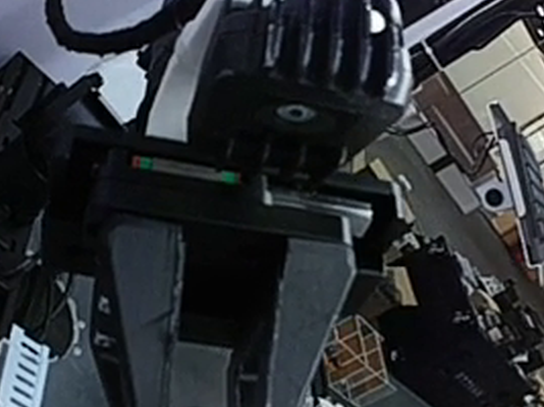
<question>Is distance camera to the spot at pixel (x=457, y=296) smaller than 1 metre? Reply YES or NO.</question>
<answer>NO</answer>
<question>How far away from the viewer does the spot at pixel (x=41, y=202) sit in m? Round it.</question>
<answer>0.56</answer>
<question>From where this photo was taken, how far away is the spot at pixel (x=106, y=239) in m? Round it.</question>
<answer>0.17</answer>
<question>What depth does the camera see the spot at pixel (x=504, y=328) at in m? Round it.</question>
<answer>3.70</answer>
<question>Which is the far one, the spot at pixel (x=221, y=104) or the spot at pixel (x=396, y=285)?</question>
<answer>spot at pixel (x=396, y=285)</answer>
